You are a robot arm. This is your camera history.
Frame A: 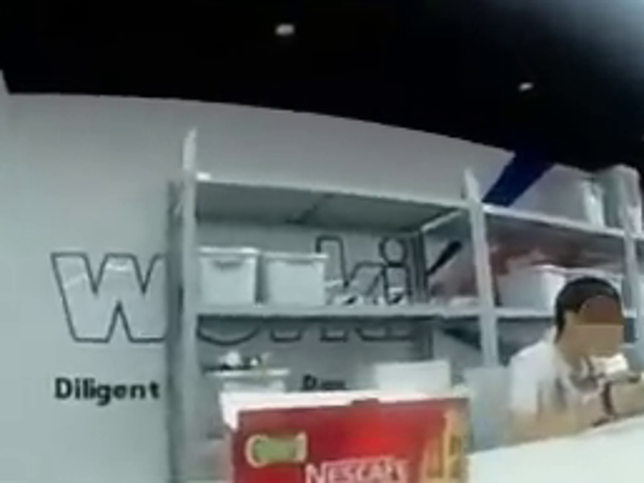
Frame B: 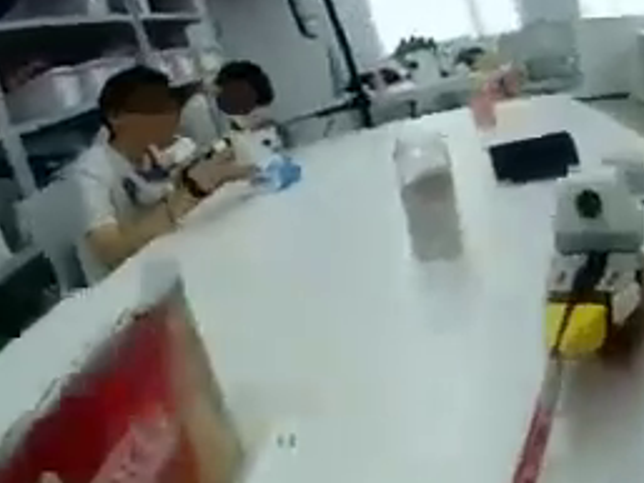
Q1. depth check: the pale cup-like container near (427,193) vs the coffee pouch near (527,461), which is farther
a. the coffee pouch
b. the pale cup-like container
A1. b. the pale cup-like container

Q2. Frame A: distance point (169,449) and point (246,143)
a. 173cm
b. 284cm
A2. a. 173cm

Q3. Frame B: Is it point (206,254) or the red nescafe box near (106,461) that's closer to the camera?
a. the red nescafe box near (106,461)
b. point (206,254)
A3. a. the red nescafe box near (106,461)

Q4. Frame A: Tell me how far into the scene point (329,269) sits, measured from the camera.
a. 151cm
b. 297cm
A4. b. 297cm

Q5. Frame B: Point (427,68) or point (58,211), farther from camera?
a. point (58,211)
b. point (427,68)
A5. b. point (427,68)

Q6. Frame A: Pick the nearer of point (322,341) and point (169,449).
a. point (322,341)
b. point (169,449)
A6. b. point (169,449)

